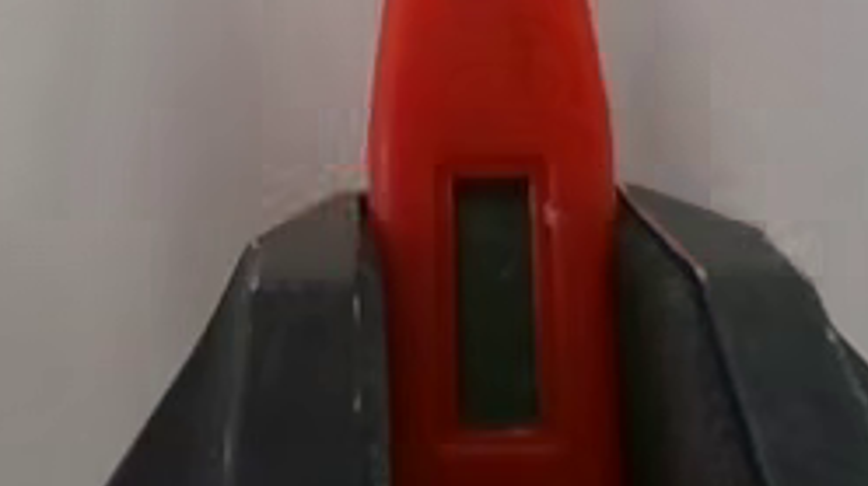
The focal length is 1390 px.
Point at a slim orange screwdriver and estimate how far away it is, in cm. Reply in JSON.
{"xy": [481, 26], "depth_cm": 8.8}
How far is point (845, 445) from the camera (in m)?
0.065
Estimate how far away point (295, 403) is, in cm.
6.9
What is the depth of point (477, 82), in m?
0.087
